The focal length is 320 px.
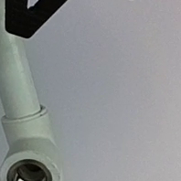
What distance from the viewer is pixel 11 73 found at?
20.2 cm

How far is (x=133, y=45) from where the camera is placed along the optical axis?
28.79 inches

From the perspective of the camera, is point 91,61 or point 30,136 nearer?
point 30,136

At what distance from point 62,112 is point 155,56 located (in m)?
0.253

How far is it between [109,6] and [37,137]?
1.954ft

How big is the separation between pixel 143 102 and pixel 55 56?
0.224 meters

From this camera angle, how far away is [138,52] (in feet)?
2.389

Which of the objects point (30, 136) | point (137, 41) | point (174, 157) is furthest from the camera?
point (137, 41)

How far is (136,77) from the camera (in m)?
0.715

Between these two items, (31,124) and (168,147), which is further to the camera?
(168,147)

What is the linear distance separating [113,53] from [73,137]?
0.212 m

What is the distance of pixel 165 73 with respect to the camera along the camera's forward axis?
0.724 metres

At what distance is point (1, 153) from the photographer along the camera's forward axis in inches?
25.58

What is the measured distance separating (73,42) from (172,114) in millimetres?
279

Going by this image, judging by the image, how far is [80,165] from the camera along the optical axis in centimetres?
66.1

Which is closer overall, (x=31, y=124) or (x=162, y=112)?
(x=31, y=124)

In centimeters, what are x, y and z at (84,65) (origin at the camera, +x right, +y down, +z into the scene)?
(-1.3, -5.6, 71.0)

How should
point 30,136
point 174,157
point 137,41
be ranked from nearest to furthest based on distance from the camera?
1. point 30,136
2. point 174,157
3. point 137,41

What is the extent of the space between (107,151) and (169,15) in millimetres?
362

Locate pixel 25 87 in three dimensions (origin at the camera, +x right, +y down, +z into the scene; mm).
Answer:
(-43, -2, 208)

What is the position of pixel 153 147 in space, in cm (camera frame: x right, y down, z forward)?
(14.0, 12.4, 68.3)

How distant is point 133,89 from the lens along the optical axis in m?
0.708

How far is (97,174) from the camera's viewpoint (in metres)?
0.659
